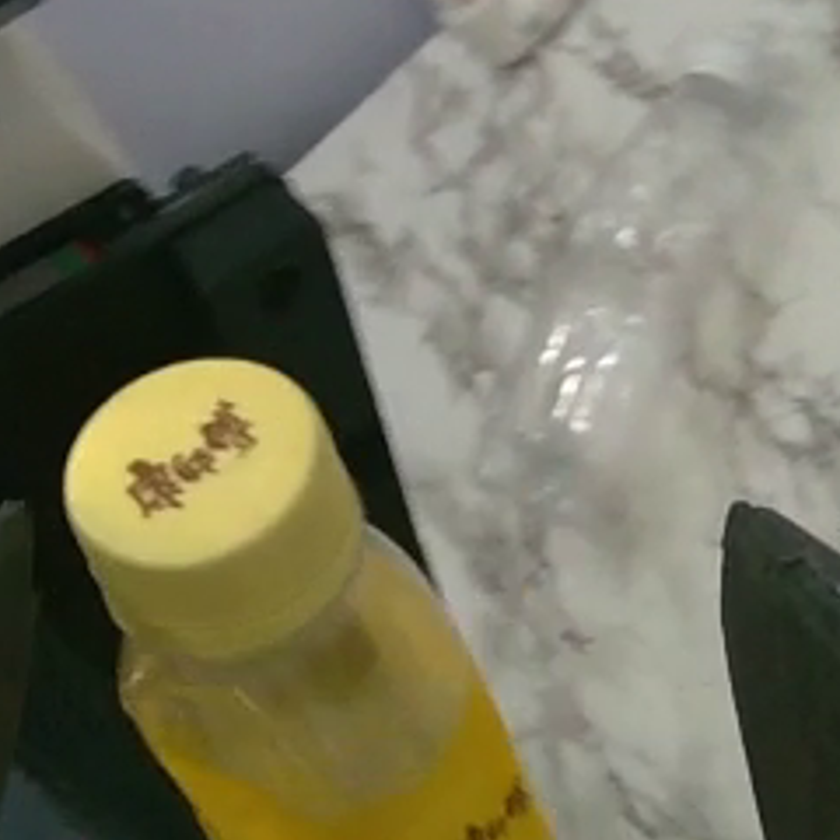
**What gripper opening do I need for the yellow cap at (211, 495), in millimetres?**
The yellow cap at (211, 495) has a width of 29 millimetres.

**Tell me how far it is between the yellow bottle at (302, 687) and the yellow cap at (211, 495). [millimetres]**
The real-world distance between the yellow bottle at (302, 687) and the yellow cap at (211, 495) is approximately 32 millimetres.

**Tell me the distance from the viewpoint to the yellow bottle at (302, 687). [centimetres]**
The yellow bottle at (302, 687) lies at roughly 16.5 centimetres from the camera.

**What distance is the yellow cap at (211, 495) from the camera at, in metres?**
Seen from the camera, the yellow cap at (211, 495) lies at a depth of 0.147 metres.

